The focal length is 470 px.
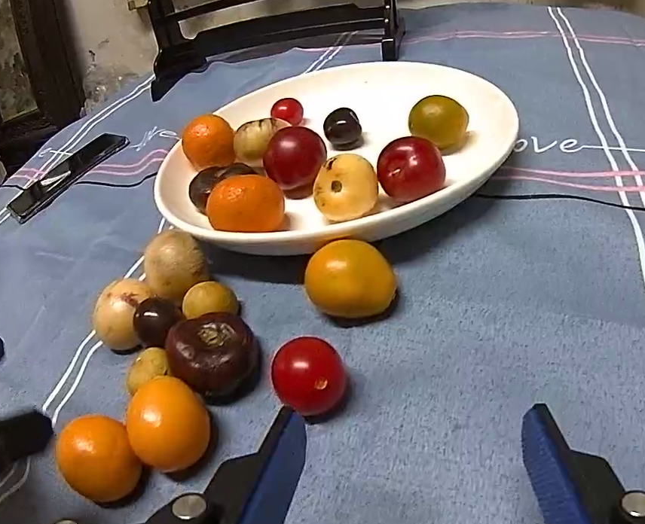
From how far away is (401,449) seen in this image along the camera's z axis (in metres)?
0.16

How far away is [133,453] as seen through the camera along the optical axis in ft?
0.55

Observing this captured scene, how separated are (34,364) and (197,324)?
142 mm

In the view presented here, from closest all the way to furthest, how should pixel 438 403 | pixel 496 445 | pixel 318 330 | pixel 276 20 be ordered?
pixel 496 445
pixel 438 403
pixel 318 330
pixel 276 20

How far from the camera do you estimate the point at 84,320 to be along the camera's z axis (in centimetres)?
27.1

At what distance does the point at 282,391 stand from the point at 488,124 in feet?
0.76

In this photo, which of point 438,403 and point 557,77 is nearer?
point 438,403

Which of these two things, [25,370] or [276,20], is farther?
[276,20]

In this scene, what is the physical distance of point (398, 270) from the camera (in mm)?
234

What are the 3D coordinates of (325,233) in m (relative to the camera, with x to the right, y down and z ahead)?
(0.001, -0.014, 0.219)

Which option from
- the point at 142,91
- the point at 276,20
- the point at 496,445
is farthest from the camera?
the point at 142,91

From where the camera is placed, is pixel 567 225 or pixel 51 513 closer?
pixel 51 513

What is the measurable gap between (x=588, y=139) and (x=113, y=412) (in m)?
0.35

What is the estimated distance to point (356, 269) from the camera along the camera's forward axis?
0.668 ft

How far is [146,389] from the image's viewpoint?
0.570 feet

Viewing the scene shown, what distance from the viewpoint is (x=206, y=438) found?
168 millimetres

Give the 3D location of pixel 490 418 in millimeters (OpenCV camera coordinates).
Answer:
(62, 59, 160)

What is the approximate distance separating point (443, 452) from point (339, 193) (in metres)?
0.15

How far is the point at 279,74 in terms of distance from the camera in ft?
1.78

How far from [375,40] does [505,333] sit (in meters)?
0.54

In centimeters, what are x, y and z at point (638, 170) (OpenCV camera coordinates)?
(20.1, -6.5, 24.6)

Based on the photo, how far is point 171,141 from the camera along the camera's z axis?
430mm

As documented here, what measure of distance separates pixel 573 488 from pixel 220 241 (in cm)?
20.2
